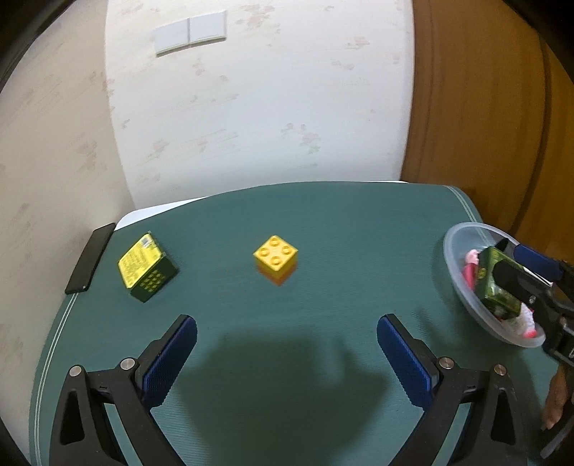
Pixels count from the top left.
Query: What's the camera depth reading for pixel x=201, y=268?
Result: 247 mm
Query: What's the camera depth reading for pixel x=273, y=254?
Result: 219 mm
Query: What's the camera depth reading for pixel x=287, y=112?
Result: 458 mm
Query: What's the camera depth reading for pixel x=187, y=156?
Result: 477 mm
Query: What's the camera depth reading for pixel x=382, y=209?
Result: 297 mm
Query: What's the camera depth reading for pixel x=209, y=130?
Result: 451 mm
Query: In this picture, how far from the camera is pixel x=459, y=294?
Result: 202 mm
